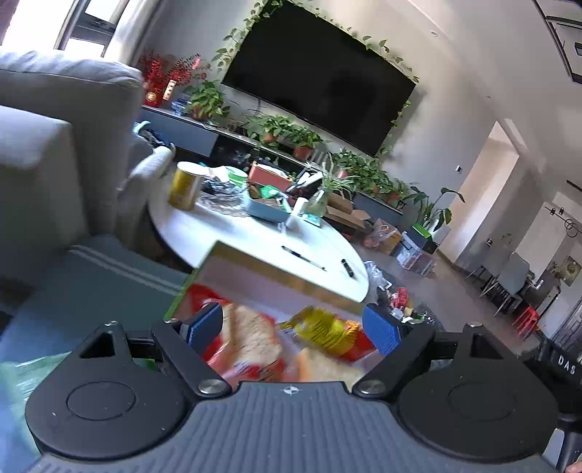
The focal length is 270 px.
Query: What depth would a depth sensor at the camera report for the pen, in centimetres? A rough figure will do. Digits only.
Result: 74
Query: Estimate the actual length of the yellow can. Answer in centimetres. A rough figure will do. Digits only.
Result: 12
